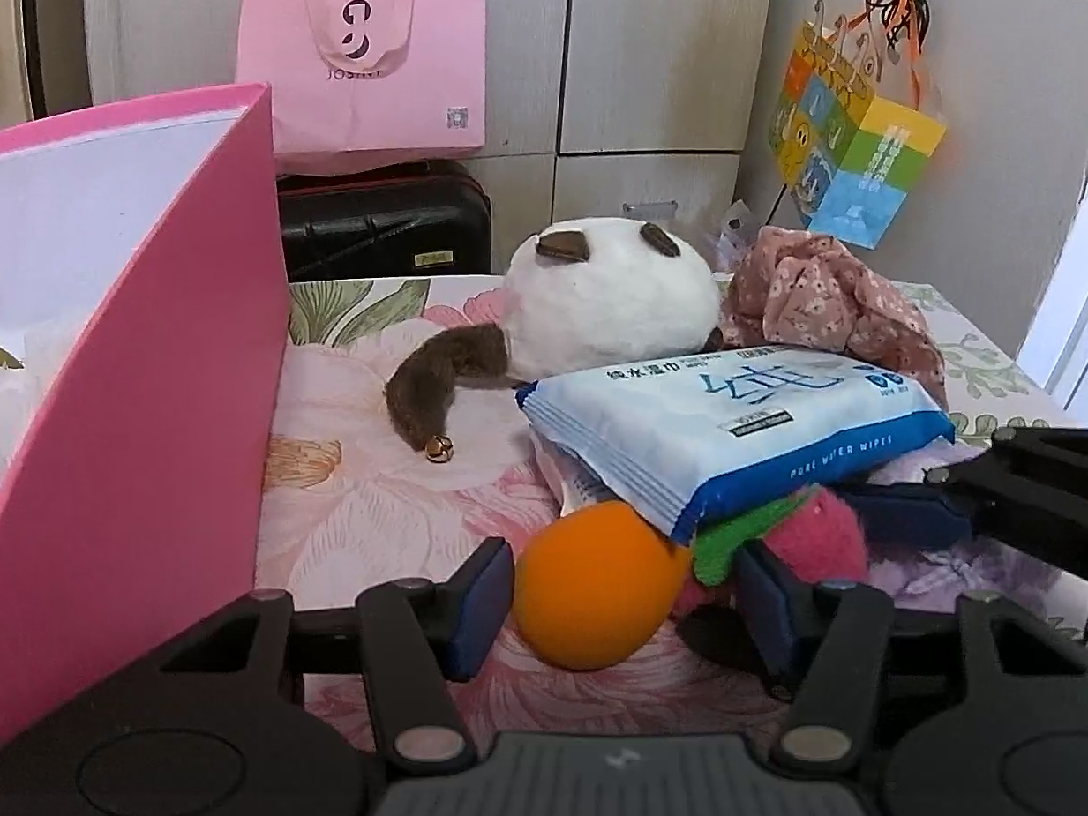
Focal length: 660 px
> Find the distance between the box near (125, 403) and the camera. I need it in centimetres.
It's roughly 9.0 cm from the lens.
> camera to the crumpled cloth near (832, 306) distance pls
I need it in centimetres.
The crumpled cloth near (832, 306) sits about 22.1 cm away.
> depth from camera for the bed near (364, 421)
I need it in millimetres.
Roughly 229 mm from the viewpoint.
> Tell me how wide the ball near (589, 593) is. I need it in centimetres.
The ball near (589, 593): about 3.7 cm.
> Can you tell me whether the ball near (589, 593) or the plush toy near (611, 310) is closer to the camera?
I'd say the ball.
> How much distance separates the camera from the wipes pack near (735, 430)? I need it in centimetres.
Approximately 16.1 cm.
